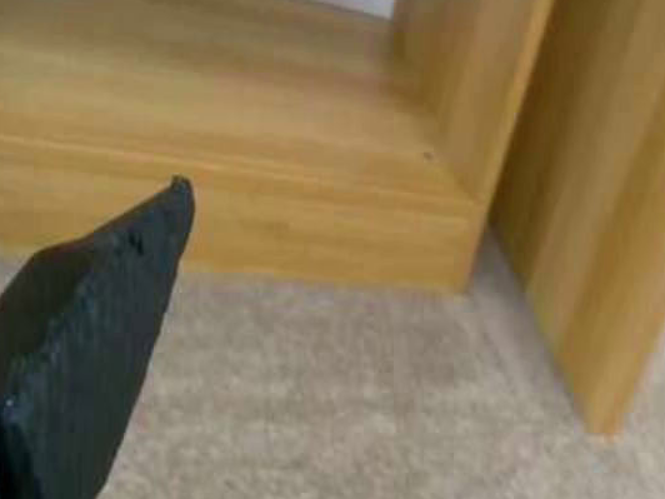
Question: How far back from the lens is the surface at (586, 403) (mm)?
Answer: Its depth is about 566 mm.

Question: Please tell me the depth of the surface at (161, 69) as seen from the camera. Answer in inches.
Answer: Approximately 25.5 in.

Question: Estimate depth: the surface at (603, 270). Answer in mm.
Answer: About 550 mm.

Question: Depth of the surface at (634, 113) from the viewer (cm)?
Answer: The surface at (634, 113) sits about 51.8 cm away.

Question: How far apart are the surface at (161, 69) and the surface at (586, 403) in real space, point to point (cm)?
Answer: Around 50.0 cm.

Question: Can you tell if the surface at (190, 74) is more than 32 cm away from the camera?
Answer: yes

